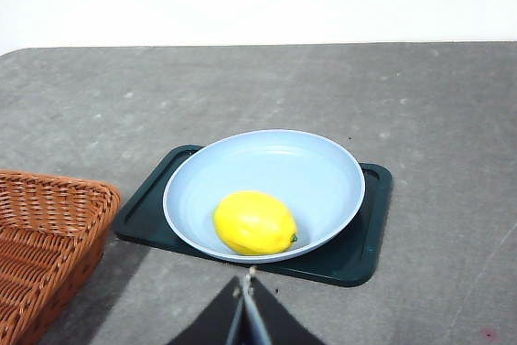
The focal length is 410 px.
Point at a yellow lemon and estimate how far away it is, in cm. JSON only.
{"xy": [255, 222], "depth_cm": 33.7}
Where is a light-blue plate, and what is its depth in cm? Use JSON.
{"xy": [301, 167], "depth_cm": 44.5}
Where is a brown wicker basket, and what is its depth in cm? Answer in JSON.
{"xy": [8, 236], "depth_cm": 43.0}
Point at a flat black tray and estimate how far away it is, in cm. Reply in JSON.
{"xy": [360, 241], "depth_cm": 37.0}
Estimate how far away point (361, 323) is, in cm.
31.7
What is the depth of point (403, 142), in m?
0.477
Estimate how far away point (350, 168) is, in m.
0.409
